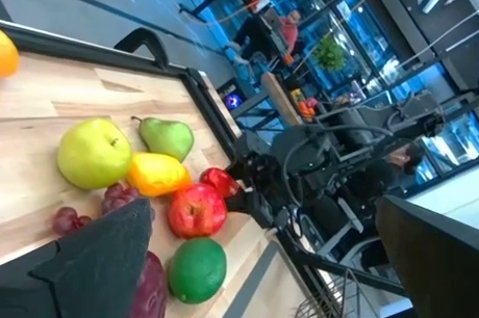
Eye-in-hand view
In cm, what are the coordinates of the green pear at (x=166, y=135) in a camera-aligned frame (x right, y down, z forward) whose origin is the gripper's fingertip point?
-11.2, -4.8, 40.3
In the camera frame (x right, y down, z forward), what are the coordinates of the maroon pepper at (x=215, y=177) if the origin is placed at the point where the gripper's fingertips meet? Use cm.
-4.0, 1.8, 44.1
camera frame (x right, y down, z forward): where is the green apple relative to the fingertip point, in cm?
-15.5, -2.8, 24.3
